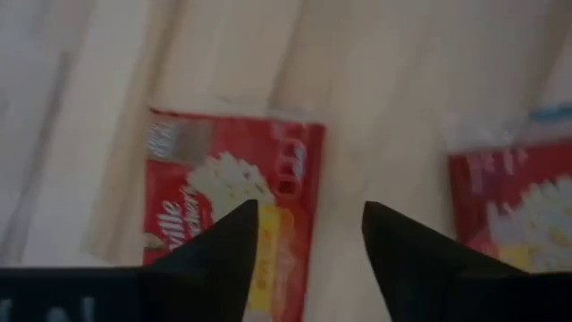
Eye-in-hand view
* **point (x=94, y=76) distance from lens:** 0.173 m
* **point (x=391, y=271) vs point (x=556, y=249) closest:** point (x=391, y=271)
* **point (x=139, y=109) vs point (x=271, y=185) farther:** point (x=139, y=109)
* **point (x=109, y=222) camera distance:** 0.177 m
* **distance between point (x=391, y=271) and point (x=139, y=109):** 0.160 m
